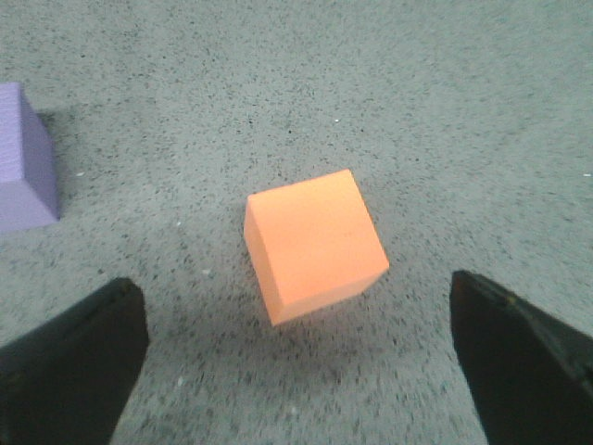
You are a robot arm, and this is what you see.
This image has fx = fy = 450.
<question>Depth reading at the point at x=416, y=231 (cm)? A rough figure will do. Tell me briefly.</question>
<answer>Estimated at 31 centimetres.</answer>
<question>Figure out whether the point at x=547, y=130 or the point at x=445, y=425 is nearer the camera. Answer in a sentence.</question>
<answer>The point at x=445, y=425 is in front.</answer>
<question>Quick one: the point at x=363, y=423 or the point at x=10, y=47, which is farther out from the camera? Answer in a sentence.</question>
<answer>The point at x=10, y=47 is the farther one.</answer>
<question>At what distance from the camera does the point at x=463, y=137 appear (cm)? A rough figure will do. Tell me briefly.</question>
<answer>Close to 35 centimetres.</answer>
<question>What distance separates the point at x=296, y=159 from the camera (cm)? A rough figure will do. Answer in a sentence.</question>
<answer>The depth is 32 centimetres.</answer>
